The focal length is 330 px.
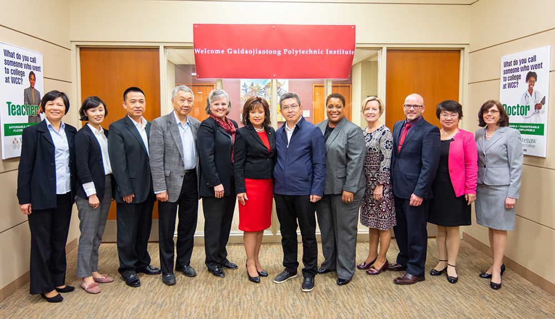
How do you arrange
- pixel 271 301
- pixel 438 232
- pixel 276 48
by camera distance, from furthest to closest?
pixel 276 48, pixel 438 232, pixel 271 301

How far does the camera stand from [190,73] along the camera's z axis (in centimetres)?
411

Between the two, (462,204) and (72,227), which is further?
(72,227)

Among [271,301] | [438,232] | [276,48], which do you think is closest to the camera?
[271,301]

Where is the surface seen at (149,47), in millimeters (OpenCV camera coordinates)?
(-1582, -1383, 4090)

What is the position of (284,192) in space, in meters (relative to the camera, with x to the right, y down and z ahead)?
(0.06, 0.29, 2.93)

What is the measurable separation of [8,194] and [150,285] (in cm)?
149

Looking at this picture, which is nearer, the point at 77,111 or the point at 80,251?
the point at 80,251

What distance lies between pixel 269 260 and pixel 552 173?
289cm

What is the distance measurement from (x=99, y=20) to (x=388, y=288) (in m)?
4.38

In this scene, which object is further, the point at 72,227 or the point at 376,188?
the point at 72,227

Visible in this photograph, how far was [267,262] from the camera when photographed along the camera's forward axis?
3.66 m

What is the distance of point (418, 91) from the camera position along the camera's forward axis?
4309 mm

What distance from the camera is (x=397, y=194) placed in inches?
125

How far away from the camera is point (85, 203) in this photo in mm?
2922

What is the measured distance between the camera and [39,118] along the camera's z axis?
335cm

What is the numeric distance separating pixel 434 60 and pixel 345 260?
2.88m

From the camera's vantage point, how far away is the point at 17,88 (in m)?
3.02

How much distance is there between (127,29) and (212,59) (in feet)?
3.61

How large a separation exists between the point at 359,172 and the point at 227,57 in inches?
85.1

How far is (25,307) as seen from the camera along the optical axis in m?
2.73

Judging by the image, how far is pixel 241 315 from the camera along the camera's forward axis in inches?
103

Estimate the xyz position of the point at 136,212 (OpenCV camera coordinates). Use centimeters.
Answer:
(-134, 50, 313)
